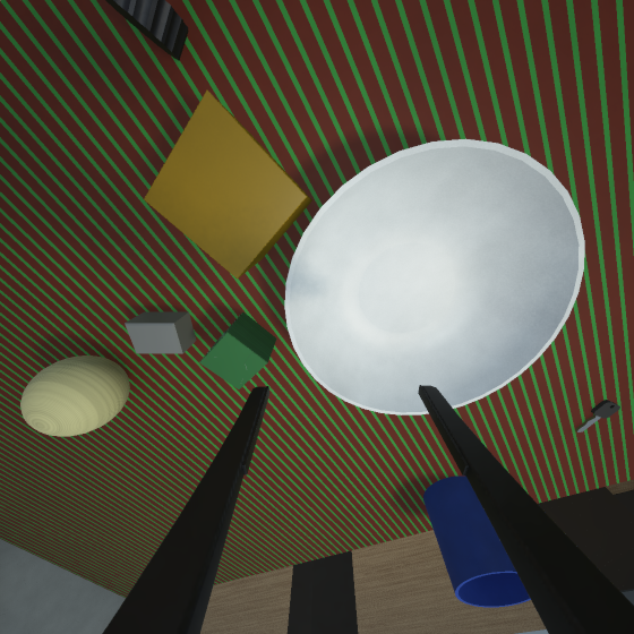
wrist frame vert delta from the tool axis to the cube at (225, 189):
up: 0.086m
gripper lateral delta to the mug at (471, 546):
right: 0.141m
the bowl at (435, 275) separation from fingertips:
0.127m
